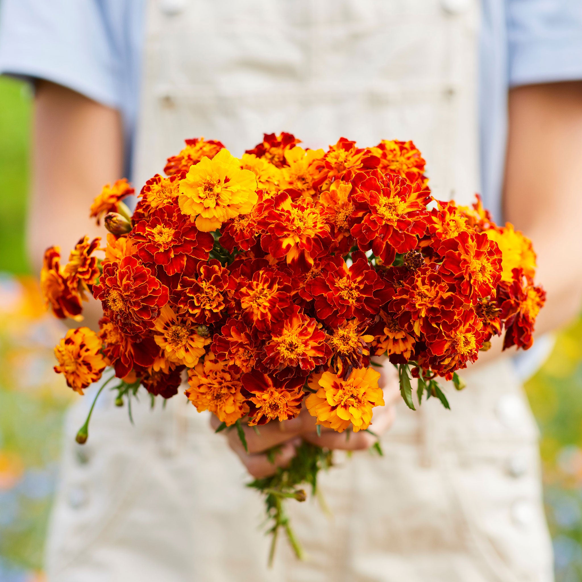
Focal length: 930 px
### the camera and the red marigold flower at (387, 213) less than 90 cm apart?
Yes.

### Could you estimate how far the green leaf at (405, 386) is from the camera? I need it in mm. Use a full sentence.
The depth of the green leaf at (405, 386) is 575 mm.

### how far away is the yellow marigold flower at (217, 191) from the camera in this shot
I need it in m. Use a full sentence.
In this image, the depth of the yellow marigold flower at (217, 191) is roughly 0.545 m.

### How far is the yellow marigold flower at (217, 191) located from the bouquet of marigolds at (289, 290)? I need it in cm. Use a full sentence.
The distance of the yellow marigold flower at (217, 191) from the bouquet of marigolds at (289, 290) is about 7.2 cm.

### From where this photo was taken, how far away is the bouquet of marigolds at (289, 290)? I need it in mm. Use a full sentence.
The bouquet of marigolds at (289, 290) is at a depth of 540 mm.

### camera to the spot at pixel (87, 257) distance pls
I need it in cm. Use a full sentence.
In this image, the depth of the spot at pixel (87, 257) is roughly 59.0 cm.

